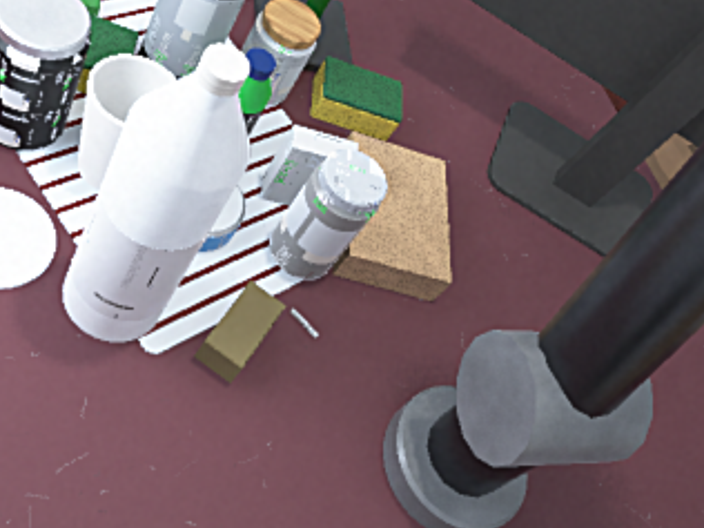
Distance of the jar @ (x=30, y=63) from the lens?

735 mm.

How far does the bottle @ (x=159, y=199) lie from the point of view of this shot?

612 mm.

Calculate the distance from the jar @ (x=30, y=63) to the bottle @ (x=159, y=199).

218 mm.

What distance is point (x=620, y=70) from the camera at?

1014 mm.

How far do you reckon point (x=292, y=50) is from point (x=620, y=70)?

366 mm.

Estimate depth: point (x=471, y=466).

777 mm.

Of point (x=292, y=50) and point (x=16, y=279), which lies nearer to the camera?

Point (x=16, y=279).

